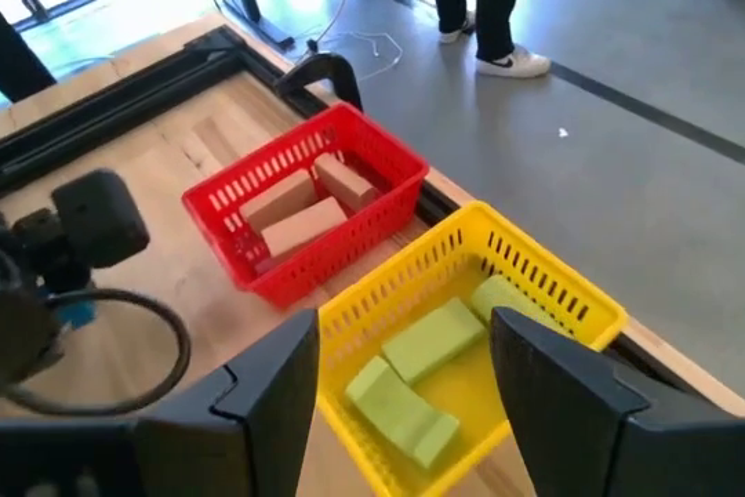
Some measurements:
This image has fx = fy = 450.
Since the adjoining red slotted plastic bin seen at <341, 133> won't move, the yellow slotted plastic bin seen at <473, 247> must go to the left in the image to meet it.
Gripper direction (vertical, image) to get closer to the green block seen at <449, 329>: down.
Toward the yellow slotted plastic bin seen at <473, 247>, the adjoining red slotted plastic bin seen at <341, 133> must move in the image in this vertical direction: down.
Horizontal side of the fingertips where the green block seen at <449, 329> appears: right
